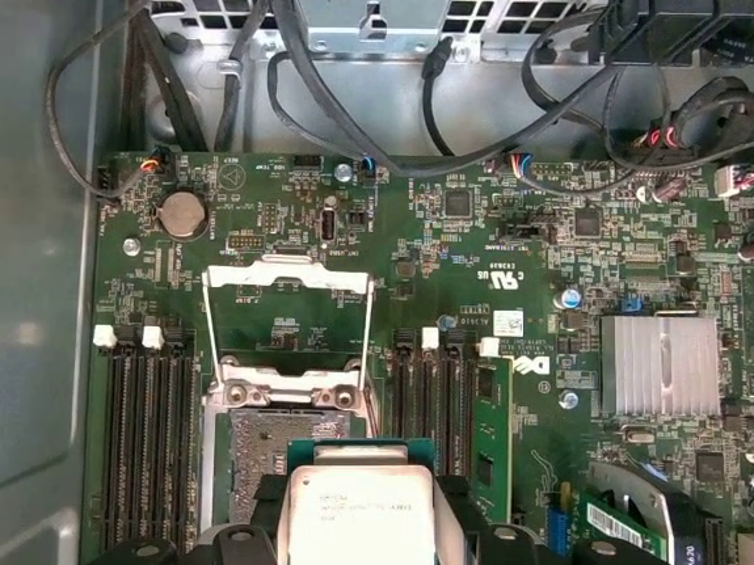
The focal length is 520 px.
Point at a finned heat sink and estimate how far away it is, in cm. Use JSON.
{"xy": [660, 362], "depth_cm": 21.5}
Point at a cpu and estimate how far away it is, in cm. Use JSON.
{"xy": [354, 530], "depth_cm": 15.4}
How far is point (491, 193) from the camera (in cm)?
23.4
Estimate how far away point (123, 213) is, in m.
0.235
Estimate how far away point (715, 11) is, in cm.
16.2
